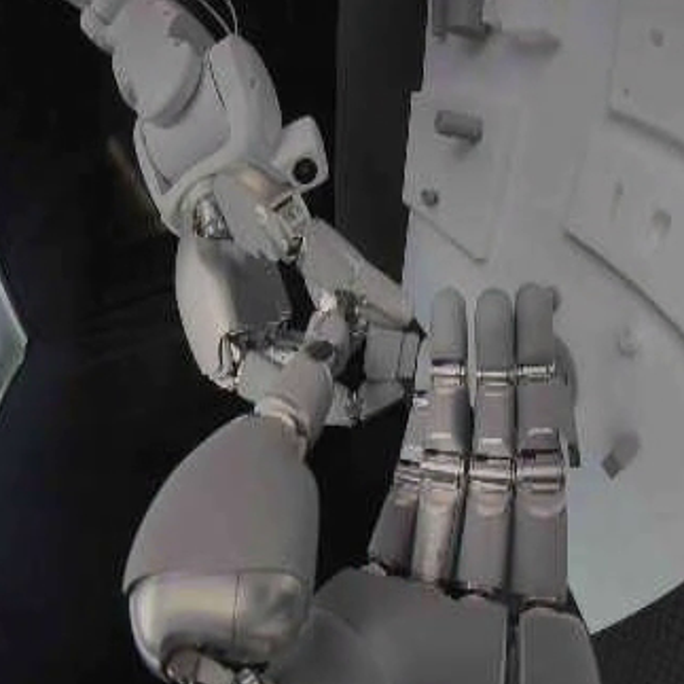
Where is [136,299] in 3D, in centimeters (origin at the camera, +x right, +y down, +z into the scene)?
(-104.9, -21.5, 127.9)

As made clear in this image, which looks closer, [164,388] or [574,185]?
[574,185]

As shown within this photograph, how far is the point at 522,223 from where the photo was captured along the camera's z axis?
17.9cm

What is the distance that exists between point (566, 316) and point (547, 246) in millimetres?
39

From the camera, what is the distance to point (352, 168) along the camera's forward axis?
538 mm

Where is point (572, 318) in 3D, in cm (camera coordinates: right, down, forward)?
(14.3, -1.8, 14.7)

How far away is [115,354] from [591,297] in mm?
1447

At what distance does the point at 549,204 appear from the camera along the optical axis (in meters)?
0.153

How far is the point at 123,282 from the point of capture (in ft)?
4.025

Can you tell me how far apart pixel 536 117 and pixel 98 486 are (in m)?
1.099

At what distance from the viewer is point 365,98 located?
1.399 feet

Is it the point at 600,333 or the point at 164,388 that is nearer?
the point at 600,333

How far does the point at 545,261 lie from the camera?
0.164 m

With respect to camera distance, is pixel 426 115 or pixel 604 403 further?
pixel 426 115

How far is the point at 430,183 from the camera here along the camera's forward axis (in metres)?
0.267

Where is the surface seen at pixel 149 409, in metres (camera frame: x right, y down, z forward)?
(-0.660, 0.159, 0.847)

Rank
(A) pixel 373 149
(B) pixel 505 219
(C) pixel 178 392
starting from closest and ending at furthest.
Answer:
(B) pixel 505 219 < (A) pixel 373 149 < (C) pixel 178 392

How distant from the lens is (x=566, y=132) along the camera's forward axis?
0.130 m

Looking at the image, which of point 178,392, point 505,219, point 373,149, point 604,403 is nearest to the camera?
point 604,403

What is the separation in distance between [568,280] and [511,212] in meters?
0.063

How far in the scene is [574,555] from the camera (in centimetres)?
13.5

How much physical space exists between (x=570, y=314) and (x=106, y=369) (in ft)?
4.605

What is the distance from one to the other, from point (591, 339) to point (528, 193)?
0.296 ft
